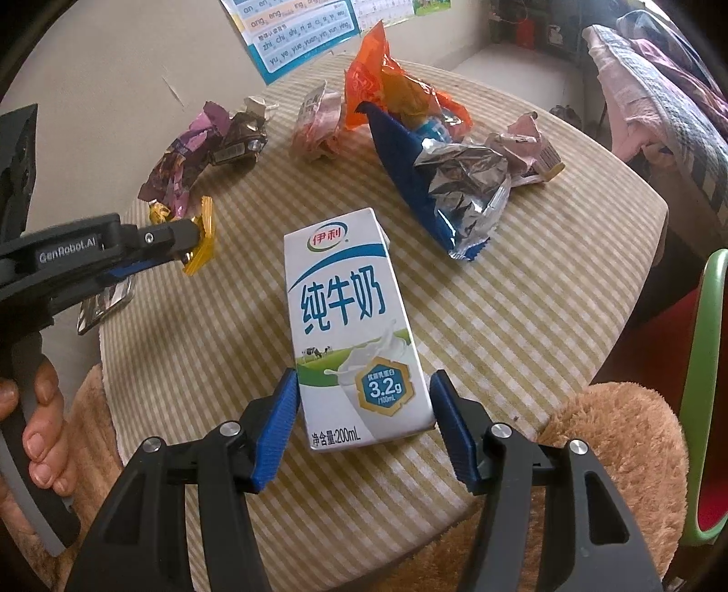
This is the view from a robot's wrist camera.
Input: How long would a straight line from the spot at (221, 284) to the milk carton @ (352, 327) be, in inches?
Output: About 5.2 inches.
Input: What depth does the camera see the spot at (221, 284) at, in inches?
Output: The spot at (221, 284) sits about 7.7 inches away.
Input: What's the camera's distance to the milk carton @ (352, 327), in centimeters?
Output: About 11.8 centimeters.
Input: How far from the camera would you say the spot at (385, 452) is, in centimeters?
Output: Roughly 12.9 centimeters.
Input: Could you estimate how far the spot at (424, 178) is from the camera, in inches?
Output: Depth: 5.7 inches.
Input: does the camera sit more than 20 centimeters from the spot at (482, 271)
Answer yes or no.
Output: No.
